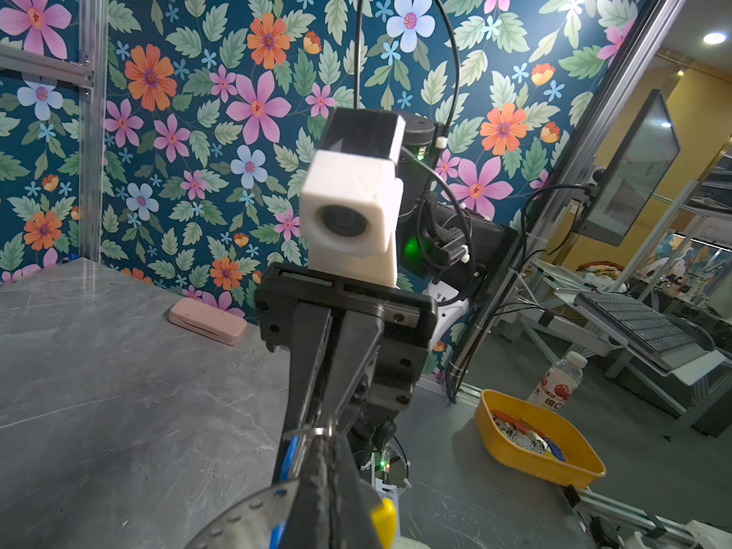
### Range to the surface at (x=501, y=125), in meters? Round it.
The distance between the camera and the surface at (x=501, y=125) comes out to 0.66 meters.

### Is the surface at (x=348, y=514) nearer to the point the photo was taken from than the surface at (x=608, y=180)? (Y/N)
Y

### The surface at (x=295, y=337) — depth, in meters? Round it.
The photo places the surface at (x=295, y=337) at a depth of 0.15 meters.

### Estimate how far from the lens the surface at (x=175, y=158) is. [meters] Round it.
Looking through the camera, the surface at (x=175, y=158) is about 0.69 meters away.

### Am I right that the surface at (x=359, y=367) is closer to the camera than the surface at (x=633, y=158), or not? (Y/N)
Y

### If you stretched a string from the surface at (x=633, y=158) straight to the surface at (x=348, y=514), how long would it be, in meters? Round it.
The distance from the surface at (x=633, y=158) to the surface at (x=348, y=514) is 0.69 meters.

